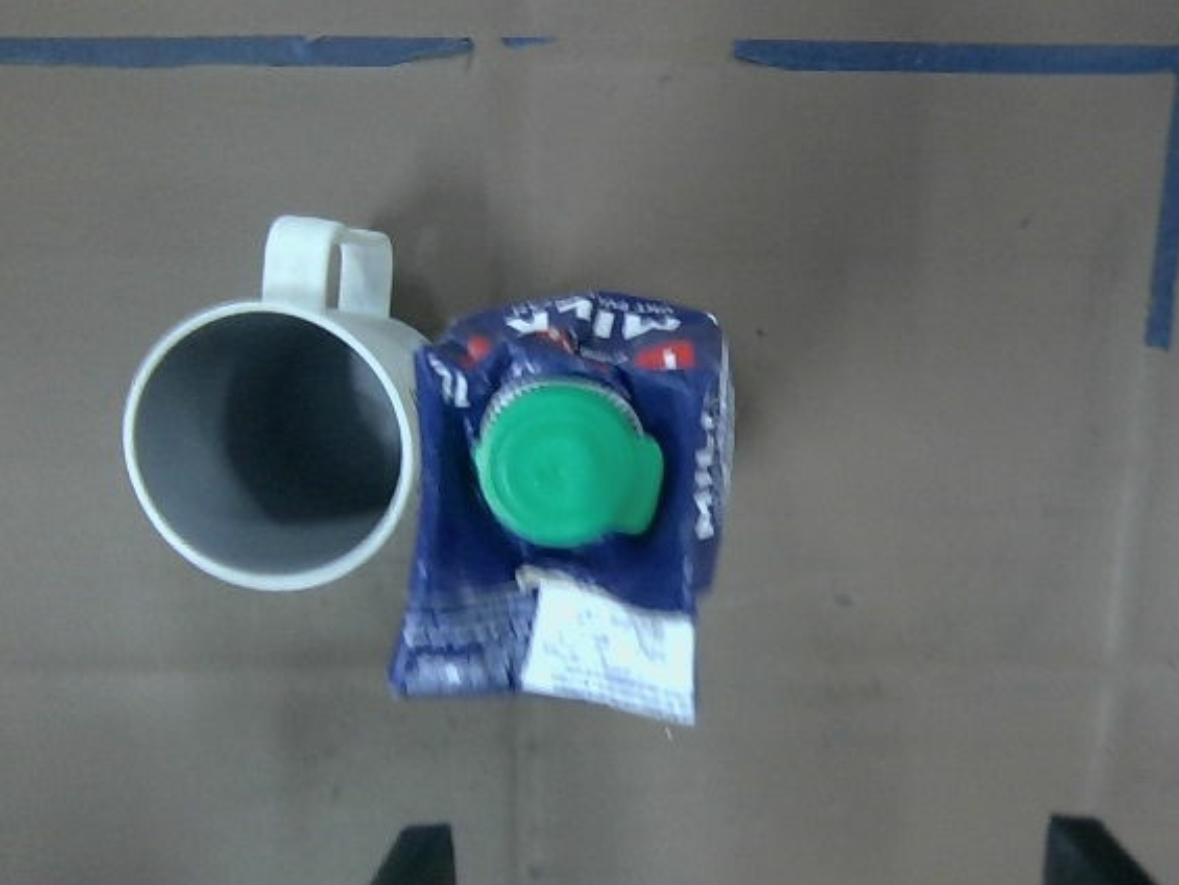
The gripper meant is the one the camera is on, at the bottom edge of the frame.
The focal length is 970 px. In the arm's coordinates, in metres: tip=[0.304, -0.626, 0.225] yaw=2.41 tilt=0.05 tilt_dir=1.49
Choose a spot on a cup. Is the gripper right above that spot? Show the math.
Cup: at (272, 412)
Where the gripper would land: (689, 566)
Error right in the picture ≈ -0.147 m
Error up in the picture ≈ 0.065 m
Picture right, in the arm's axes = (cos(yaw), sin(yaw)) = (cos(2.41), sin(2.41)) = (-0.744, 0.668)
Picture up, in the arm's axes = (-sin(yaw), cos(yaw)) = (-0.668, -0.744)
Move = error right × picture right + error up × picture up = -0.147 × (-0.744, 0.668) + 0.065 × (-0.668, -0.744) = (0.066, -0.147) m
New position = tip + move = (0.304, -0.626) + (0.066, -0.147) = (0.370, -0.773) m
Distance to move = √(0.066² + (-0.147)²) = 0.161 m
Lined up (within 0.02 m)? 0.161 ≥ 0.02, so no
